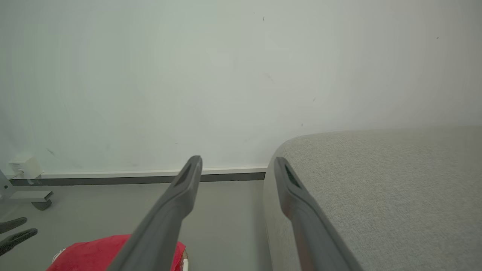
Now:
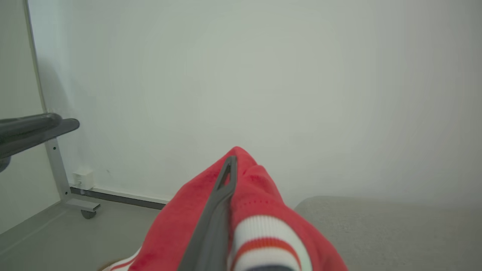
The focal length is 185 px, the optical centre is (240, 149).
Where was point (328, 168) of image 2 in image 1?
[305, 107]
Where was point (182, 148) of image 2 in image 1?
[133, 109]
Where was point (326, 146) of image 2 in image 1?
[301, 82]
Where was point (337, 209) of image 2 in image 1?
[322, 146]
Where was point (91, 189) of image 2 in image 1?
[39, 176]
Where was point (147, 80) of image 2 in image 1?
[62, 23]
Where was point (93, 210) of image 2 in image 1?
[45, 200]
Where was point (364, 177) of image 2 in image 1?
[342, 112]
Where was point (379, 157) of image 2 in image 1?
[358, 87]
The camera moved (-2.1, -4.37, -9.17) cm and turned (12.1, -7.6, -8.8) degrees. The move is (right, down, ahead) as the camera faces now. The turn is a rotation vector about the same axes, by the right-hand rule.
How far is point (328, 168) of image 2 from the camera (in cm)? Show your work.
Same point in image 1: (305, 107)
Lens distortion: small
Corrected for the turn = (305, 107) rotated by (-12.1, 7.6, 8.8) degrees = (335, 158)
Disparity in y = 158 - 168 = -10 px
Pixels from centre = 158 - 149 = 9 px
Depth = (focal length * move down - pixels from centre * move ahead) / disparity = (185 * (-4.37) - 9 * (-9.17)) / (-10) = (-808.45 - (-82.53)) / (-10) = -725.92 / (-10) = 72.6 cm
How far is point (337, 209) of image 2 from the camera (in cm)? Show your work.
Same point in image 1: (322, 146)
Lens distortion: small
Corrected for the turn = (322, 146) rotated by (-12.1, 7.6, 8.8) degrees = (352, 203)
Disparity in x = 352 - 337 = 15 px
Pixels from centre = 352 - 240 = 112 px
Depth = (focal length * move right - pixels from centre * move ahead) / disparity = (185 * (-2.1) - 112 * (-9.17)) / 15 = (-388.5 - (-1027.04)) / 15 = 638.54 / 15 = 42.6 cm
